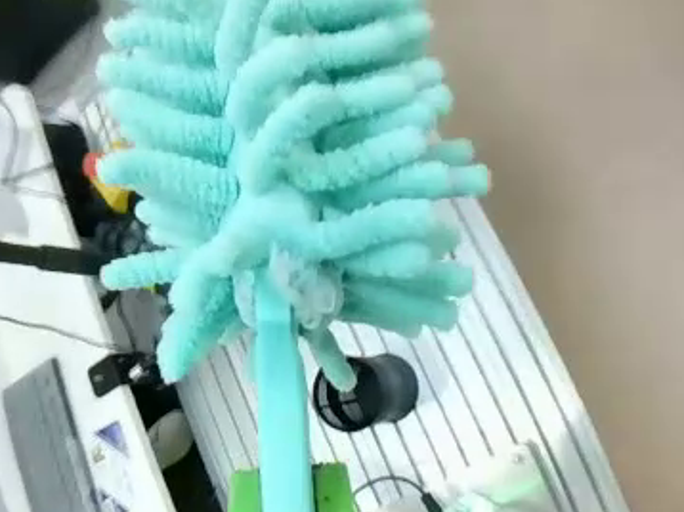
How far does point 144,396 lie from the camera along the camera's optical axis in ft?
2.752

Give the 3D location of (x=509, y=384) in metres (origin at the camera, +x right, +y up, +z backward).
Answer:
(0.159, -0.119, -0.638)

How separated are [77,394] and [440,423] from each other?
0.472m

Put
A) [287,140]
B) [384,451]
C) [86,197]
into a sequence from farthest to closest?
[86,197]
[384,451]
[287,140]

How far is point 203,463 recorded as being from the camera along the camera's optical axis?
80.9 cm

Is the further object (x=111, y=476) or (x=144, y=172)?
(x=111, y=476)

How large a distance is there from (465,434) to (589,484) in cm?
13.1

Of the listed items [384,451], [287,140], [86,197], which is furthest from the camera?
[86,197]

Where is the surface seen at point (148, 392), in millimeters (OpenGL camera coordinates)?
(-243, -171, -842)

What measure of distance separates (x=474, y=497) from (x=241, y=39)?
22.30 inches

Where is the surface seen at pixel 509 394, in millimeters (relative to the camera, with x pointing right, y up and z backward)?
(159, -128, -637)

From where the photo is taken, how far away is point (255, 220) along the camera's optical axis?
0.127 m

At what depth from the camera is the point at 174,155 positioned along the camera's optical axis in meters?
0.141

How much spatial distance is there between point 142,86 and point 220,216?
0.035 m

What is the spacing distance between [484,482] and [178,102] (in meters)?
0.563

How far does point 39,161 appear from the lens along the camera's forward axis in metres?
0.941

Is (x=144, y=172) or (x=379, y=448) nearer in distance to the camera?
(x=144, y=172)

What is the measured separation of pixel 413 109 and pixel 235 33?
3.8 cm

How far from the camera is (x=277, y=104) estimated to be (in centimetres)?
12.9

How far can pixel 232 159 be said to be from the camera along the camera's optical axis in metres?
0.139

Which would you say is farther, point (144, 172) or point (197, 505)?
point (197, 505)

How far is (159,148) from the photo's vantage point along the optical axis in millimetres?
142

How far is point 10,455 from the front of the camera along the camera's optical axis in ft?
2.962
